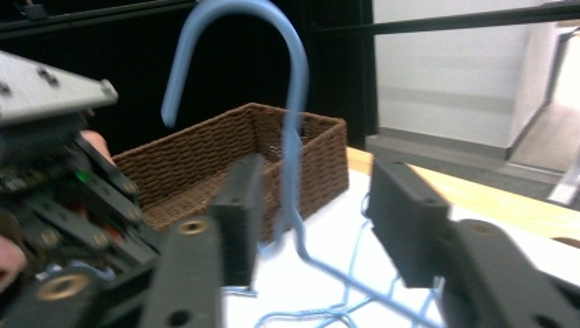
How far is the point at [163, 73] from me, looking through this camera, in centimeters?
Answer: Its depth is about 115 centimeters.
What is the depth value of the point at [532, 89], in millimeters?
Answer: 1596 millimeters, roughly.
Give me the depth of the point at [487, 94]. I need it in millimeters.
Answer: Close to 1489 millimeters.
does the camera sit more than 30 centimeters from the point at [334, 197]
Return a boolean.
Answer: True
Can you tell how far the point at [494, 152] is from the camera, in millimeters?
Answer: The depth is 1581 millimeters.
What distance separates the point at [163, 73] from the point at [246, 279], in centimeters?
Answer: ~124 centimeters
